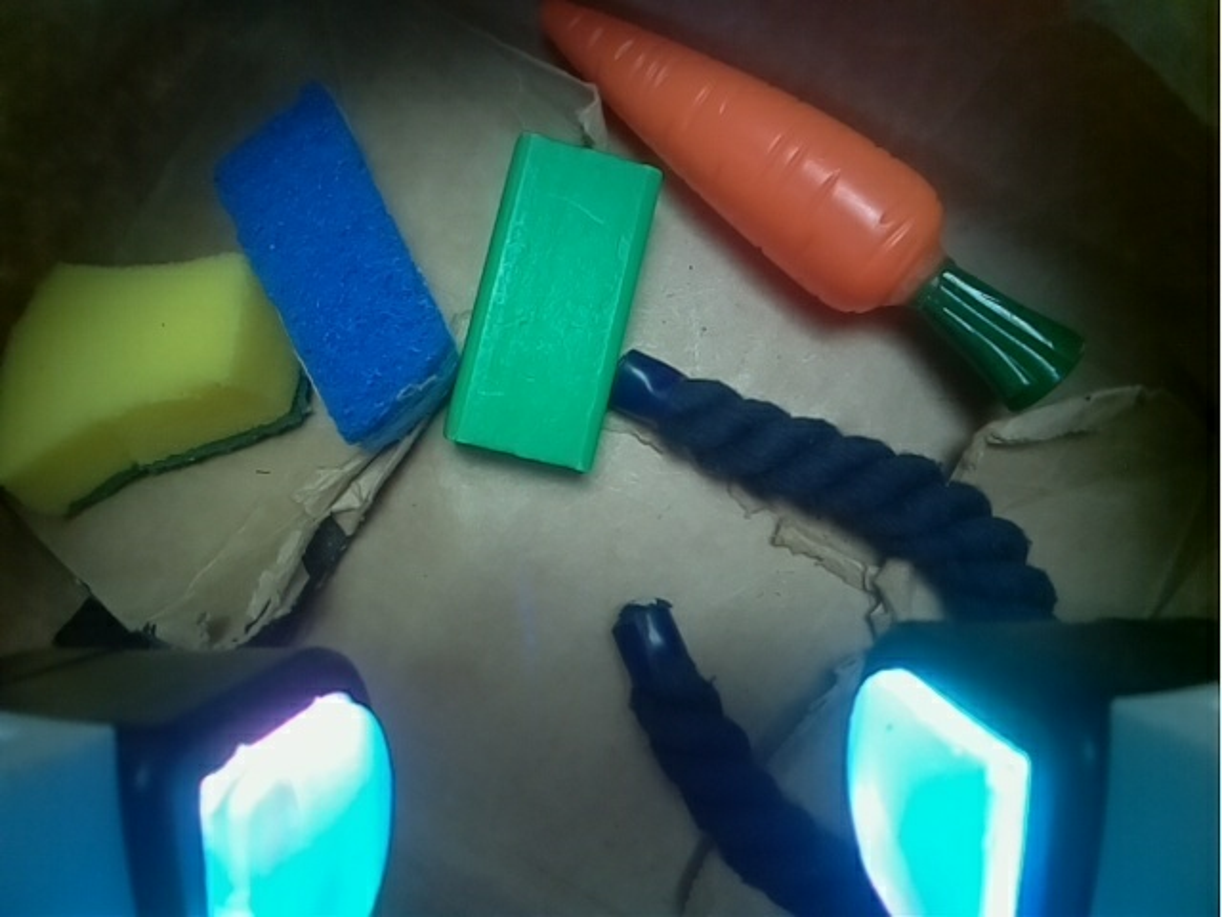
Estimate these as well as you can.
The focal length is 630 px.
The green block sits 121 millimetres from the camera.
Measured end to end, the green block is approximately 62 millimetres.
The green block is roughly 29 millimetres across.
